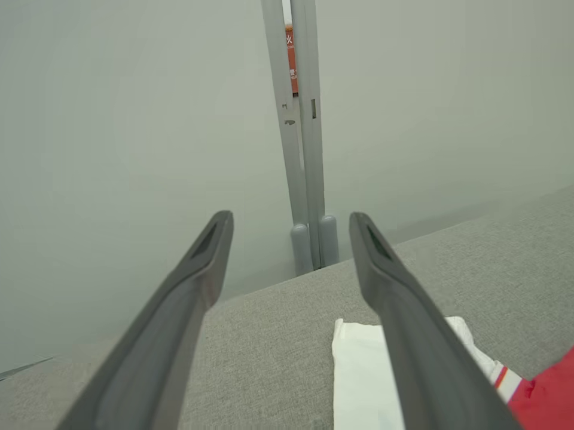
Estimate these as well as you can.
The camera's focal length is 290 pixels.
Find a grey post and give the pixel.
[301, 149]
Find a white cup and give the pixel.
not visible
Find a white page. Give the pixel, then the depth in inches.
not in the image
